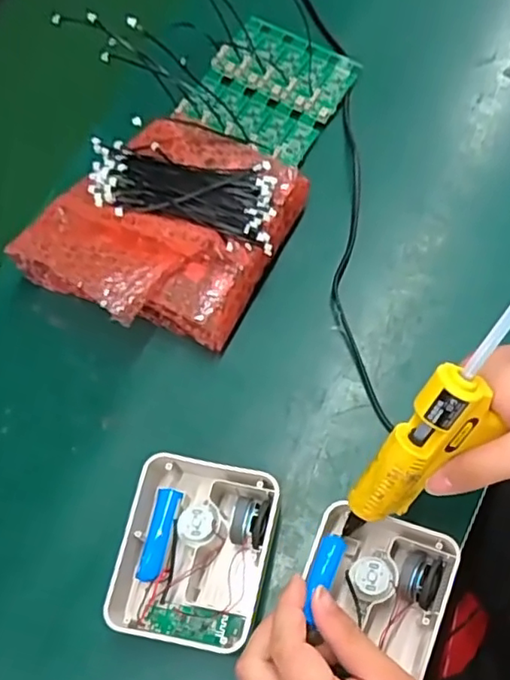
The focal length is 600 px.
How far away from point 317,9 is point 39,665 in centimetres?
62.9

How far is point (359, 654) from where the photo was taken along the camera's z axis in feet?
1.05

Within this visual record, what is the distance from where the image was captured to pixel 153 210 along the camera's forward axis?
515 millimetres

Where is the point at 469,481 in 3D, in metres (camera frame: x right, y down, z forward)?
(0.131, 0.086, 0.347)

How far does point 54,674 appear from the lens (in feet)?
1.33

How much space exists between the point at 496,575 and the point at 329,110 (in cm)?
47.0

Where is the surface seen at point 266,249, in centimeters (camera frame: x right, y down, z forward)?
(1.2, -6.2, 51.5)

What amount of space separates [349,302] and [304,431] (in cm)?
12.1

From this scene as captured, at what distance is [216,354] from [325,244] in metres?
0.14

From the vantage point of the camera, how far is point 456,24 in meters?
0.66

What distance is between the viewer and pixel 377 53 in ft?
2.10

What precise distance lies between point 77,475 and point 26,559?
0.241 feet

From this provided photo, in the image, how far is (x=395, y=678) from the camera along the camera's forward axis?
1.035 ft

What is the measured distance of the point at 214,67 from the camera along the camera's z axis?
64.1 centimetres

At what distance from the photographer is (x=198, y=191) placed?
1.709 ft

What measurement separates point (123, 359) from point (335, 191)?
0.778 feet

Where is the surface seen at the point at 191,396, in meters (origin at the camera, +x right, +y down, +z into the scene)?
(-0.049, 0.052, 0.501)

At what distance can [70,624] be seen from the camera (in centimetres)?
42.5
